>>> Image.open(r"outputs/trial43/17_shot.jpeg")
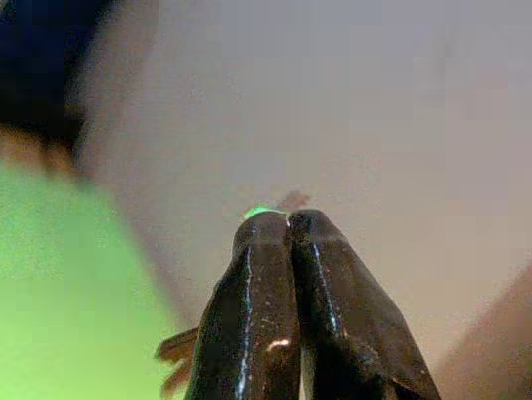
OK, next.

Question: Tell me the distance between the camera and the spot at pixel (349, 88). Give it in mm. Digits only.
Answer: 456

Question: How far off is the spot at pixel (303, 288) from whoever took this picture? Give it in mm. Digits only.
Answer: 70

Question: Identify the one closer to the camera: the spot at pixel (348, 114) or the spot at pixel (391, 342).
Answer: spot at pixel (391, 342)

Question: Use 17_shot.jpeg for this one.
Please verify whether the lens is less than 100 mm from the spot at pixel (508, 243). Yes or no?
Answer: No

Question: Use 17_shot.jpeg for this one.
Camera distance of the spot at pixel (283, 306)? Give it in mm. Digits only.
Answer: 63

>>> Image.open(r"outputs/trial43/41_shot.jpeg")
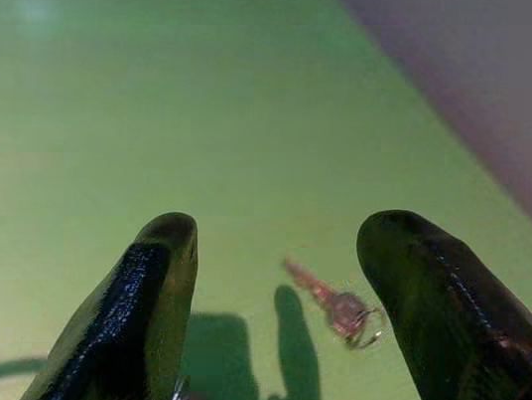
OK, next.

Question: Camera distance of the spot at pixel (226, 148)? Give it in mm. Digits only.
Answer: 248

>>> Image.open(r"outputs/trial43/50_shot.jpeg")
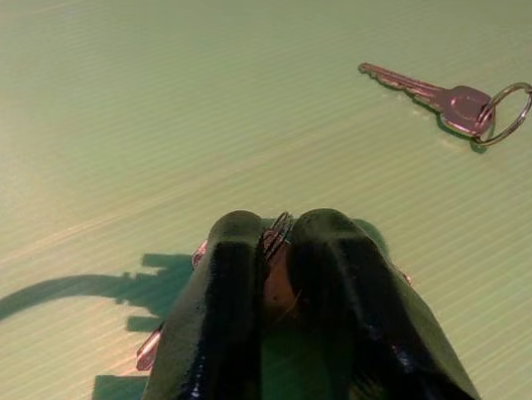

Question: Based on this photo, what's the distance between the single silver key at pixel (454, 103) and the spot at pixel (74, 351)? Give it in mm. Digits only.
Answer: 144

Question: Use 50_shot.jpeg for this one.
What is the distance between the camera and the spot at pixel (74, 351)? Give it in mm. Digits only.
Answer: 100

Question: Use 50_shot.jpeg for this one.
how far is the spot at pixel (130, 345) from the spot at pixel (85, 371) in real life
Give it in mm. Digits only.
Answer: 12

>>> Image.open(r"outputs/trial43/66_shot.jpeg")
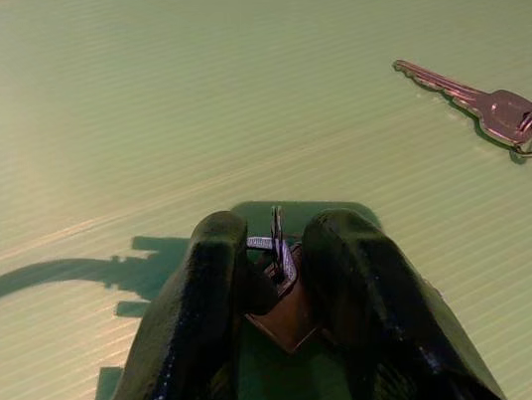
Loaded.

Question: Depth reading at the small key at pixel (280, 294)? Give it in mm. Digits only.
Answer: 104

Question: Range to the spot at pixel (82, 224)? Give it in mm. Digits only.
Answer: 111

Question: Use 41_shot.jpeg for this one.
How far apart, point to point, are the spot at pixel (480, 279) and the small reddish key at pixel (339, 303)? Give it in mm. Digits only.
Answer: 139

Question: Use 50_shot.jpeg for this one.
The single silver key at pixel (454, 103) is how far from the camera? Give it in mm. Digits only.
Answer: 145

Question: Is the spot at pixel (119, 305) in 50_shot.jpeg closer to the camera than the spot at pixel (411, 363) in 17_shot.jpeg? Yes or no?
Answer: No

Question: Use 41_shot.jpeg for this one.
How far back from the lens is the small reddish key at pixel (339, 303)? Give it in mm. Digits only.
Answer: 203

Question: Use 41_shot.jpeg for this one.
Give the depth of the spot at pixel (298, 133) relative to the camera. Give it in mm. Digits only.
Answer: 278

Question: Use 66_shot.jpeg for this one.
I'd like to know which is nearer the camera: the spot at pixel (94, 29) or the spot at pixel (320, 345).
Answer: spot at pixel (320, 345)

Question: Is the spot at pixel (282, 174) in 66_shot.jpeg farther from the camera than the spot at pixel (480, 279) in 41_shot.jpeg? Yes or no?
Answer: Yes

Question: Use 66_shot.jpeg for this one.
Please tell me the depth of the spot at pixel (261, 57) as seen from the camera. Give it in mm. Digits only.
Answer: 144

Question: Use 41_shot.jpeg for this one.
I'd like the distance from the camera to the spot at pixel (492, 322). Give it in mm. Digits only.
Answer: 63

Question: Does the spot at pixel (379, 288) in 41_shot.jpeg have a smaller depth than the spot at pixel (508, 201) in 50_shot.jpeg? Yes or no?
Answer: Yes

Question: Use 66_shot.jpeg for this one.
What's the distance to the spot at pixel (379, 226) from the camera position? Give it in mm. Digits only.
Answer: 116

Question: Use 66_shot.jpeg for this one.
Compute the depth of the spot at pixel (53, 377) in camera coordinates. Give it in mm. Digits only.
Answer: 94

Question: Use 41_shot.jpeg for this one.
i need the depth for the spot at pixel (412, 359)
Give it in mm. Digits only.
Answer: 82

